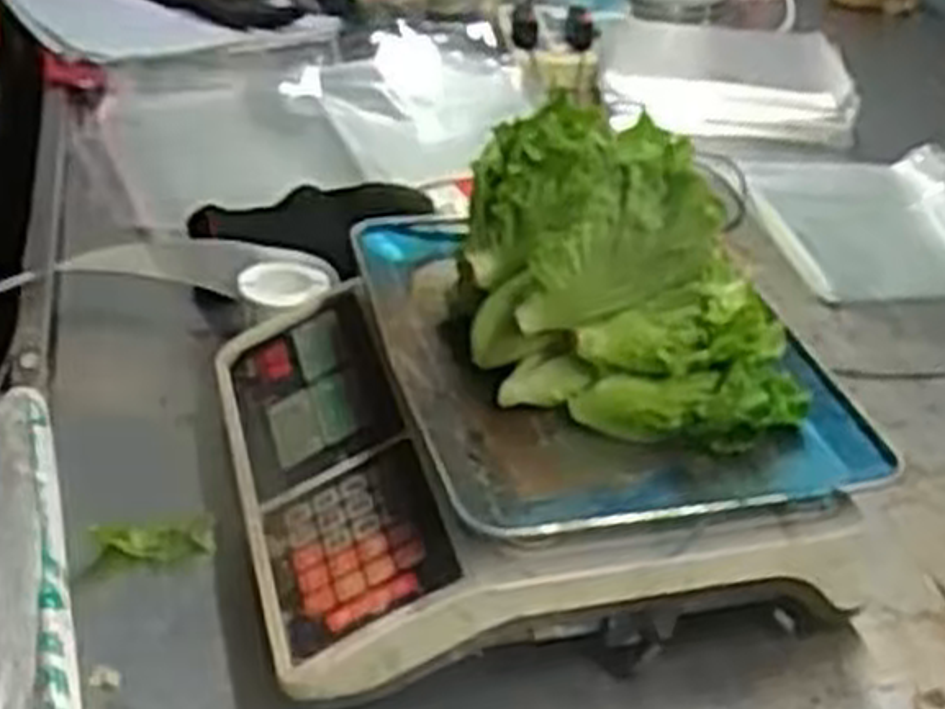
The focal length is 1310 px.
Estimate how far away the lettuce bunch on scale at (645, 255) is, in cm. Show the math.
Opposite edges: (641, 117), (643, 444)
Real size ≈ 17.2 cm
Apparent size = √((643 - 641)² + (444 - 117)²) = 327 px
Depth = focal length × real size / apparent size = 1310 × 17.2 / 327 = 68.9 cm
